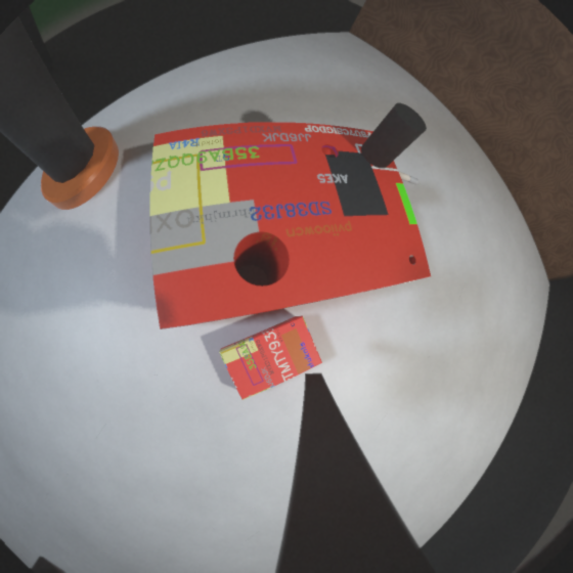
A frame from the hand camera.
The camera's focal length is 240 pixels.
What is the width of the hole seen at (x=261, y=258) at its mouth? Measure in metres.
~0.026 metres.
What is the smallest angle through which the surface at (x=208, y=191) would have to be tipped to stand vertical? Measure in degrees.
~90°.
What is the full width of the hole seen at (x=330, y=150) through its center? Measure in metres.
~0.011 metres.
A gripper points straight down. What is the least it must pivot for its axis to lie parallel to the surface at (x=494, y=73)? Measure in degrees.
~0°.
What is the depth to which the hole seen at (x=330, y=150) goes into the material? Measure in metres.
~0.004 metres.
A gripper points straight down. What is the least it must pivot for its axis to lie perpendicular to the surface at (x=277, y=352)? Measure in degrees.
~0°.
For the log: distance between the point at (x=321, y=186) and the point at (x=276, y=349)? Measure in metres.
~0.105 metres.
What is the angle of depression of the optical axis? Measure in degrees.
~75°.
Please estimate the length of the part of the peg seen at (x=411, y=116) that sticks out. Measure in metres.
~0.042 metres.
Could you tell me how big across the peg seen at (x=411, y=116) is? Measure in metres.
~0.022 metres.
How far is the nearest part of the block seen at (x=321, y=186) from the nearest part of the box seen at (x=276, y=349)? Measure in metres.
~0.008 metres.
